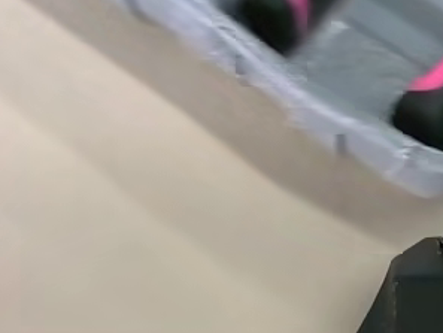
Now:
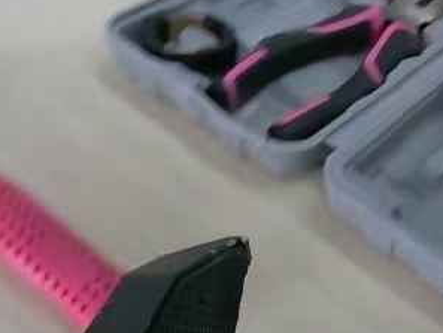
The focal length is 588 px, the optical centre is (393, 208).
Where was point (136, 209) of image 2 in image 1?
[126, 322]
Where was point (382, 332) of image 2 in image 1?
out of view
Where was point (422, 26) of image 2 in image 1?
out of view
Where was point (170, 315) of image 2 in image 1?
on the gripper
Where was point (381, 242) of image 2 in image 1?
out of view
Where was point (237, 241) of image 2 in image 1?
on the gripper
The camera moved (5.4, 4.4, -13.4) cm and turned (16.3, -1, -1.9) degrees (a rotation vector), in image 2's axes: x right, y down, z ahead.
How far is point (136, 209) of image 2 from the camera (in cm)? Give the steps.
In image 1: (126, 322)
Lens distortion: small
With the camera's turn undone = (126, 322) rotated by (-16.3, 1, 1.9) degrees = (105, 499)
Parallax in y = 499 - 209 = 290 px
Pixels from centre = 499 - 208 = 291 px
Depth = (focal length * move down - pixels from centre * move ahead) / parallax = (588 * 4.4 - 291 * (-13.4)) / 290 = (2587.2 - (-3899.4)) / 290 = 6486.6 / 290 = 22.4 cm
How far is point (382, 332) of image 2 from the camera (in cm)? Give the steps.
In image 1: out of view, so can't triangulate
Estimated depth ≈ 20.3 cm
